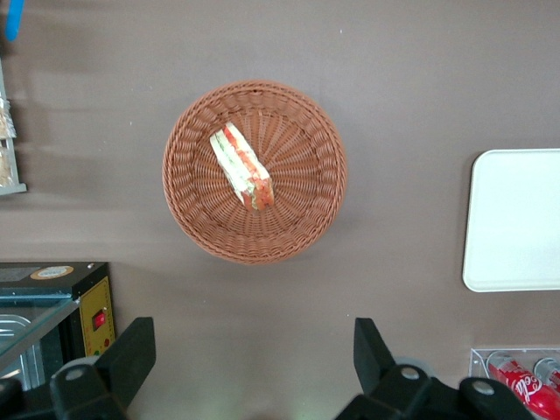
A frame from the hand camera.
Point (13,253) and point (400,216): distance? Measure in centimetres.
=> About 70.9 centimetres
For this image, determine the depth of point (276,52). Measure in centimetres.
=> About 55.8 centimetres
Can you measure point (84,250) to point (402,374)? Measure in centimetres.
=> About 65.1 centimetres
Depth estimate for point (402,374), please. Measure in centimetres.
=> About 10.4 centimetres
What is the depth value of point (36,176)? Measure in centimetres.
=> About 59.0 centimetres
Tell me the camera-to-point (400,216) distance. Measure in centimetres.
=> About 61.7 centimetres
